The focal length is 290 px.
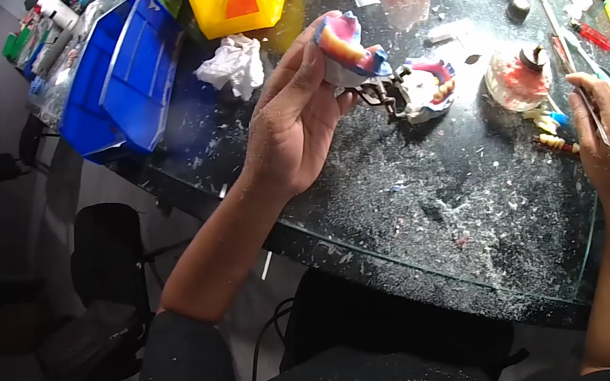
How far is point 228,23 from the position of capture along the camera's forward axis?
31.2 cm

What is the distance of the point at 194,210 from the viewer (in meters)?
0.338

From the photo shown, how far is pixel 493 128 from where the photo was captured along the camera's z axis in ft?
0.816

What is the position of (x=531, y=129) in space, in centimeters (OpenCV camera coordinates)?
(24.4, -6.6, 23.4)

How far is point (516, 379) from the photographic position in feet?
2.427

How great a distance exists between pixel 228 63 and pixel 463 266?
1.132 feet

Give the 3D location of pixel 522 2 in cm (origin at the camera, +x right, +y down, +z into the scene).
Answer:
(26.9, -24.7, 22.5)

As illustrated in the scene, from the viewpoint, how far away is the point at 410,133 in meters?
0.272

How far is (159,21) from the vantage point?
1.059ft

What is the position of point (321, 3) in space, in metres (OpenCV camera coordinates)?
(0.013, -0.253, 0.328)

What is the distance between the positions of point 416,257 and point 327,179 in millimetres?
118

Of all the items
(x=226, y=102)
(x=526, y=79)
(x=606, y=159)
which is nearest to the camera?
(x=606, y=159)

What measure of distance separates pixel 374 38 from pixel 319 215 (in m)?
0.215

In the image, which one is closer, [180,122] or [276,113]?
[276,113]

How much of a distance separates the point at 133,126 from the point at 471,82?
0.401 m

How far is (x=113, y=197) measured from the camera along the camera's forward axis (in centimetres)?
135.3

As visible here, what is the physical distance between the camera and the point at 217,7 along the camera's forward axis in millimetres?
331

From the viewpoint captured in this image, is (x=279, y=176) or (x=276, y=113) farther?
(x=279, y=176)

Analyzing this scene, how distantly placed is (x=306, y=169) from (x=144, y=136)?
0.234 meters

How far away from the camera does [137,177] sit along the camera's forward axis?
0.367 meters

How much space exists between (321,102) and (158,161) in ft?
0.832

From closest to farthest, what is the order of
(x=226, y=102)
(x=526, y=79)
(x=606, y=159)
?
(x=606, y=159)
(x=526, y=79)
(x=226, y=102)
